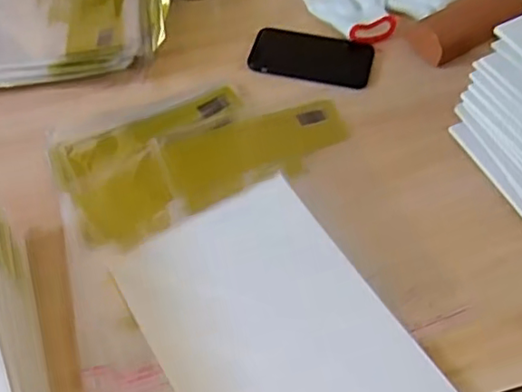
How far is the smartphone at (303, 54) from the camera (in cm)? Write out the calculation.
Opposite edges: (251, 47), (371, 67)
Real size parallel to the image plane ≈ 15.8 cm
Apparent size = √((371 − 251)² + (67 − 47)²) = 122 px
Focal length ≈ 570 px
Distance = focal length × real size / apparent size = 570 × 15.8 / 122 = 73.8 cm
